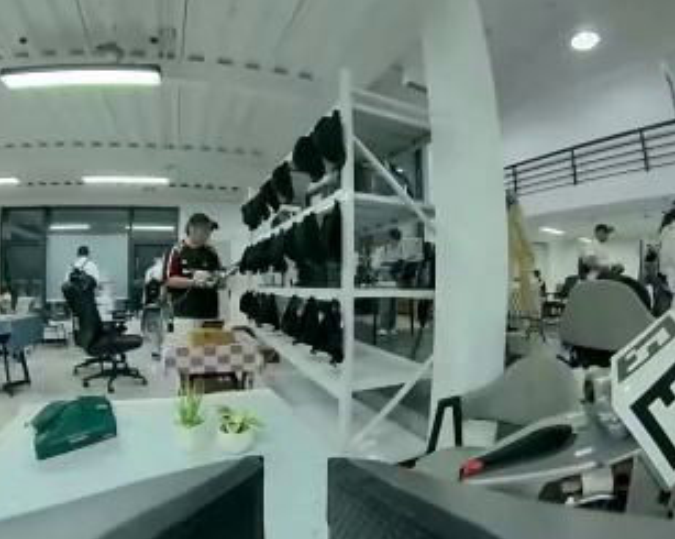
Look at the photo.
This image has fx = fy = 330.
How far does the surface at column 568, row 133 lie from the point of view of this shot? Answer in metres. 6.079 metres
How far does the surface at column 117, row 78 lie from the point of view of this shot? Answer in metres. 1.830 metres
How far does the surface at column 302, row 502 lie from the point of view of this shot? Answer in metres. 0.391 metres
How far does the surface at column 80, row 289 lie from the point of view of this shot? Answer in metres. 2.728 metres
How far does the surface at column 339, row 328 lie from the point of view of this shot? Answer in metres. 1.327 metres
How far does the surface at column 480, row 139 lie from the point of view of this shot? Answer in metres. 1.407 metres
